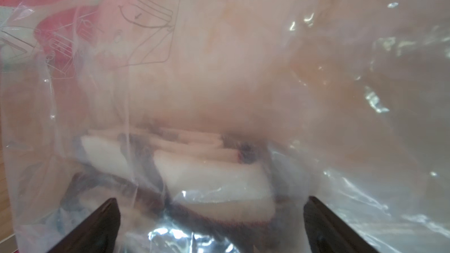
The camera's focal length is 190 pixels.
(1) Report fingertip-to-bag @ 311,81 range. Give it in centimetres. A rough figure will do.
Solution: 9
